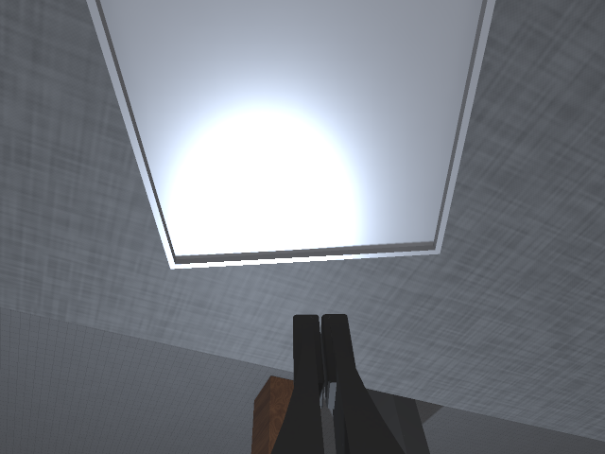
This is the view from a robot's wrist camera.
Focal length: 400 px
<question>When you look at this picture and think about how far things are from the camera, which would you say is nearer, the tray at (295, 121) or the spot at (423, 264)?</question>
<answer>tray at (295, 121)</answer>
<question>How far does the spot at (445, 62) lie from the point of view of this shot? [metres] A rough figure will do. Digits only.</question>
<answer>0.28</answer>
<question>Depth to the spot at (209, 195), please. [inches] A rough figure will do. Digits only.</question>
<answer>13</answer>
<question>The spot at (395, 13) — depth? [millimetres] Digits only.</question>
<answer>263</answer>
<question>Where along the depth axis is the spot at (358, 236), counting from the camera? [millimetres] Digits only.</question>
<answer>373</answer>
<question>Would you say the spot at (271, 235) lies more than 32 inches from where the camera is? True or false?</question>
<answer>False.</answer>
